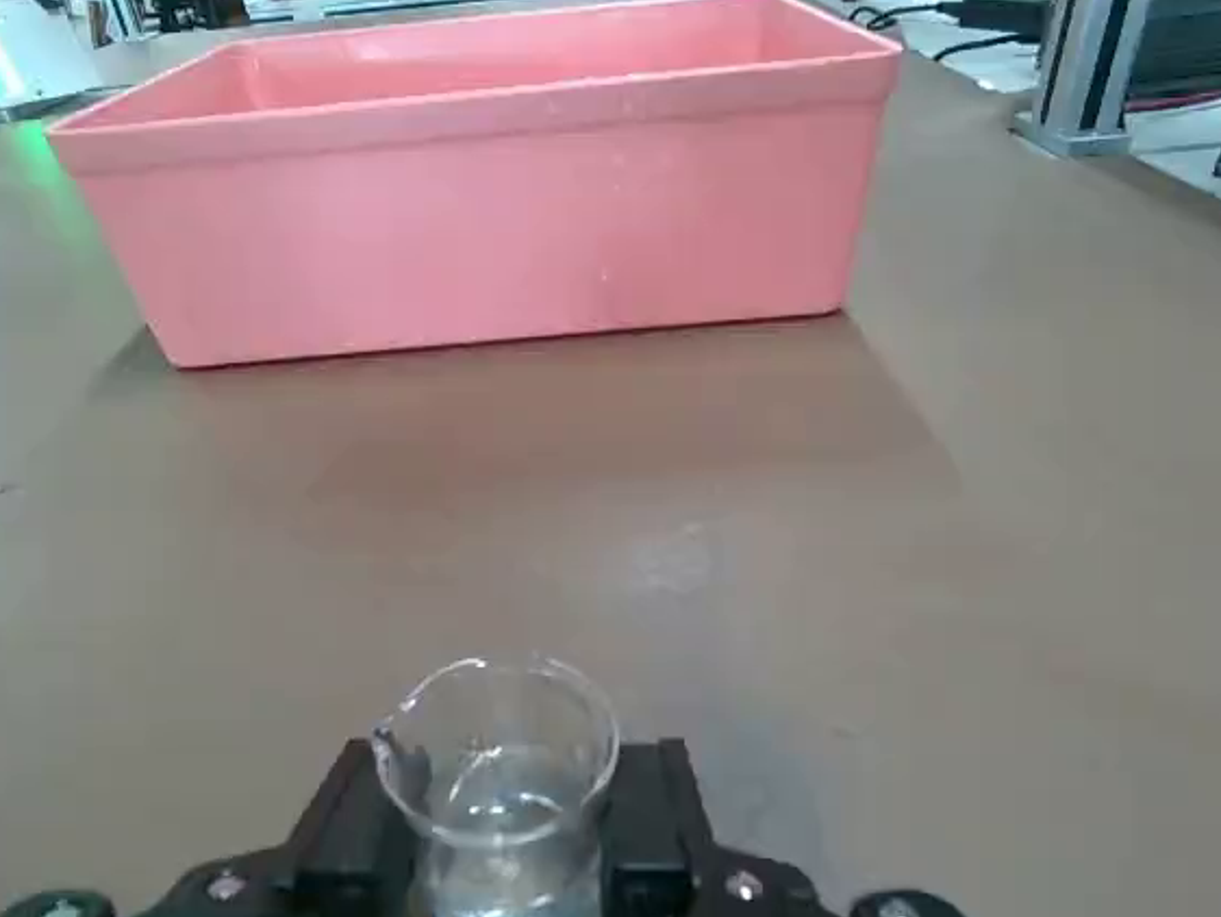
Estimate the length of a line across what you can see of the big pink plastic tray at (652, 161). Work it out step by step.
Physical span ≈ 30.0 cm
Opposite edges: (94, 210), (873, 144)
Apparent span = √((873 − 94)² + (210 − 144)²) = 782 px
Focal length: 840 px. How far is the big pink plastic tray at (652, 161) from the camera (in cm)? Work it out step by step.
Distance = focal length × physical span ÷ apparent span = 840 × 30.0 ÷ 782 = 32.2 cm
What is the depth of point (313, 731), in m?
0.203
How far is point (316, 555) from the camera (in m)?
0.259
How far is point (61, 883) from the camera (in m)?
0.176
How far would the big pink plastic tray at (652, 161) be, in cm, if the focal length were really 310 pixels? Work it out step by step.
Distance = focal length × physical span ÷ apparent span = 310 × 30.0 ÷ 782 = 11.9 cm
